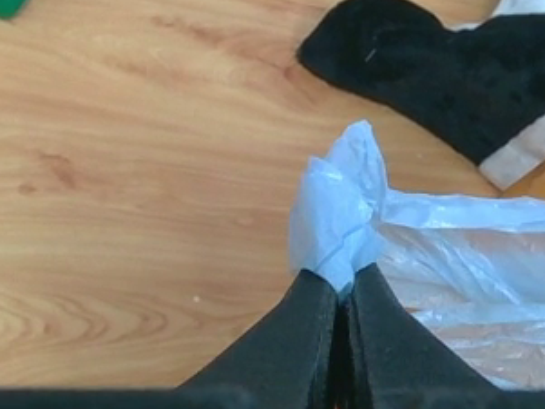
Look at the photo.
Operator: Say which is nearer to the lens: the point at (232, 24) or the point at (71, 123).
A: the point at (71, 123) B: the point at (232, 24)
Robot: A
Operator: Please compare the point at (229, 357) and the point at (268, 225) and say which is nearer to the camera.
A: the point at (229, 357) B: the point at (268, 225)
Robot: A
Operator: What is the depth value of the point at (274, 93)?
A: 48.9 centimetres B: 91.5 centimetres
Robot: A
